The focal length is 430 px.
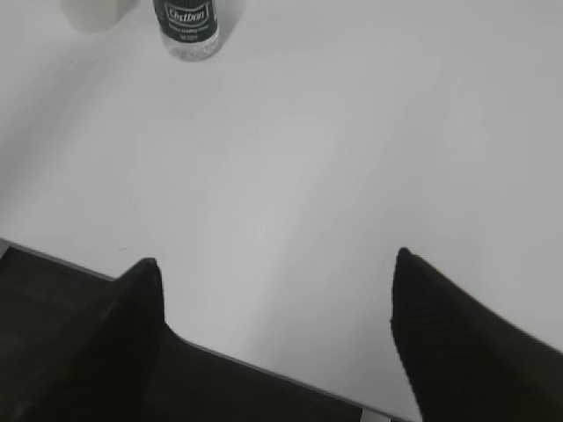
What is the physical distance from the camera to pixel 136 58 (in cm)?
45.3

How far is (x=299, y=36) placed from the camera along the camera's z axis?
47.8 cm

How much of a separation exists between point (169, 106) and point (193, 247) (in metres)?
0.153

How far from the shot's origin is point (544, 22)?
19.83 inches

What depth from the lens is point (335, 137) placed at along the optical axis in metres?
0.409

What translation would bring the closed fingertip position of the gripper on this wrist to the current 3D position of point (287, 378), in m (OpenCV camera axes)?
(0.004, 0.102, 0.180)

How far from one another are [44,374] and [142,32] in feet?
1.534

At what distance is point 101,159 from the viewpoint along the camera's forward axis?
1.270 feet

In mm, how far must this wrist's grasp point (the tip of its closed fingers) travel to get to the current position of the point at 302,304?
214

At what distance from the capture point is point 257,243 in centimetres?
35.1

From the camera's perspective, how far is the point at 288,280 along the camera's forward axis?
336mm

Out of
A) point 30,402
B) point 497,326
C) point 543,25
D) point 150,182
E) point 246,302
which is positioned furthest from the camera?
point 543,25

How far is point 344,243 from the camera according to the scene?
1.160 feet

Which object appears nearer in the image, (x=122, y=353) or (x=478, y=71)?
(x=122, y=353)

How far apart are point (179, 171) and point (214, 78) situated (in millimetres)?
117

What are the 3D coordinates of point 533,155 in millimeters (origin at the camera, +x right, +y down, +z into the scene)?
(233, -37, 406)

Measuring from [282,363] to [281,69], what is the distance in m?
0.289

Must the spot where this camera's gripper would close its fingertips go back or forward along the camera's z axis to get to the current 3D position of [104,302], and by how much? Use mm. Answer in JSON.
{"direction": "back", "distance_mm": 29}

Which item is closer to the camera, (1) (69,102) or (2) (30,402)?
(2) (30,402)

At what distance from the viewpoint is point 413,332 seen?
106 mm

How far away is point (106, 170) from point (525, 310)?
36.1 centimetres

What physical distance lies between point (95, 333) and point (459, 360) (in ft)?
0.226

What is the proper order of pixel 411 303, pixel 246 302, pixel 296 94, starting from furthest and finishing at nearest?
pixel 296 94, pixel 246 302, pixel 411 303

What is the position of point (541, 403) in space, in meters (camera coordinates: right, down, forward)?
(0.035, 0.028, 0.058)

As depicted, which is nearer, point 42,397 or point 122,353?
point 42,397

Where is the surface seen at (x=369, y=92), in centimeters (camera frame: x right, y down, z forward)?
(8.8, -10.4, 43.9)

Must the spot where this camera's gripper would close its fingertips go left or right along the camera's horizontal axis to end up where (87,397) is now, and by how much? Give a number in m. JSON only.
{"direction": "left", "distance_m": 0.033}
